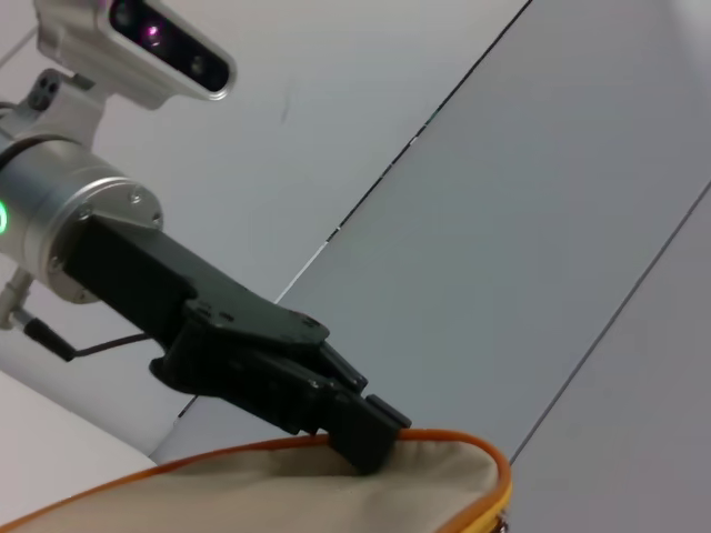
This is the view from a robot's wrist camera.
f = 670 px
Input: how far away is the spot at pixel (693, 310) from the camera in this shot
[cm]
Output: 56.8
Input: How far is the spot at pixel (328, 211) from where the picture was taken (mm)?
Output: 948
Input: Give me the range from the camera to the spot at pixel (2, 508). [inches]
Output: 19.1
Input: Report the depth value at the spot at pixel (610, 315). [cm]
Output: 60.2
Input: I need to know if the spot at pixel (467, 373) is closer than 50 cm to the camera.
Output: no
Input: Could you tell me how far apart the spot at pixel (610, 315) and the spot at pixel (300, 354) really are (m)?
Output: 0.408
